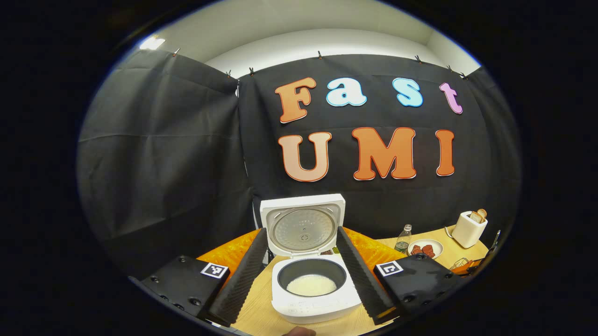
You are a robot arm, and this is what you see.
the spot at (359, 248) compared to the spot at (288, 60), nearer: The spot at (359, 248).
nearest pick (the spot at (266, 189), the spot at (226, 134)): The spot at (226, 134).
depth to the spot at (329, 98): 77.0 cm.
the spot at (309, 138) observed depth: 83.3 cm.
spatial distance the spot at (266, 189) to the spot at (309, 138): 50.8 cm.
distance from camera to the spot at (419, 226): 63.2 cm.
